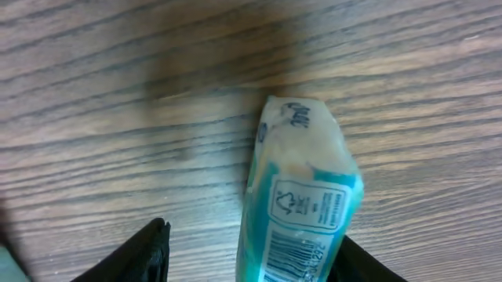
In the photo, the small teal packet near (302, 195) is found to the right of the gripper.
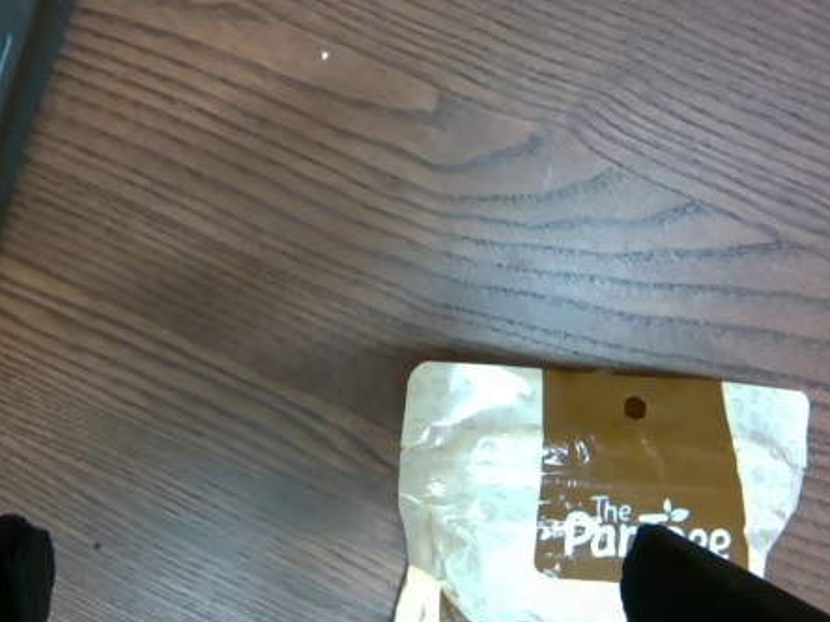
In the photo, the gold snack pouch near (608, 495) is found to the right of the gripper.
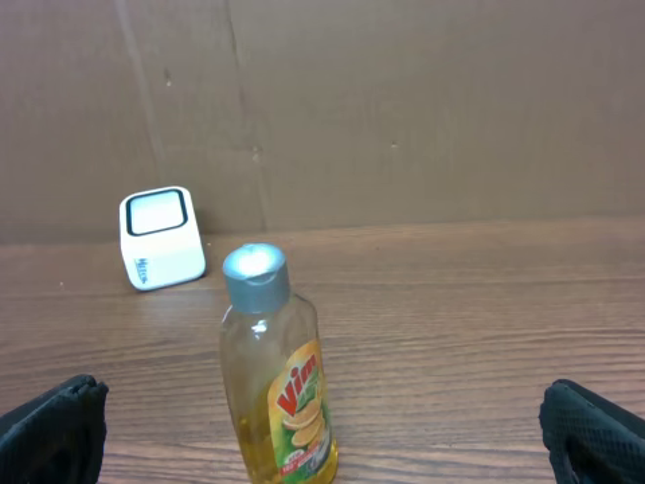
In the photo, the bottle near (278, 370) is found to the left of the gripper.
